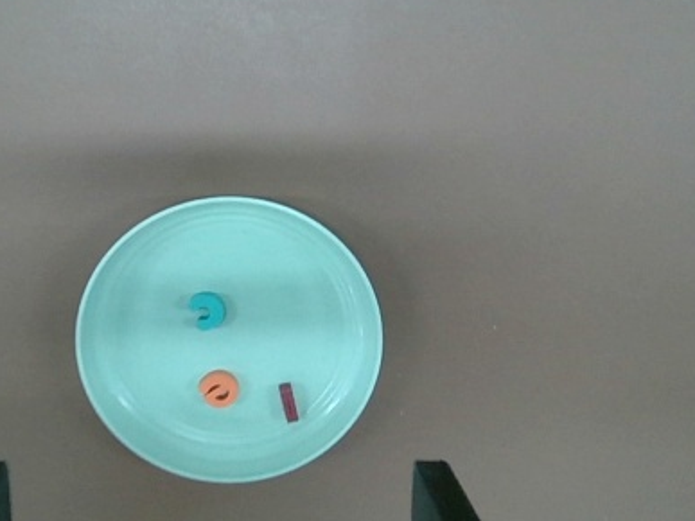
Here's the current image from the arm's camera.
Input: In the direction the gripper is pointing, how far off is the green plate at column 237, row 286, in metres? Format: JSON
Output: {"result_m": 0.293}
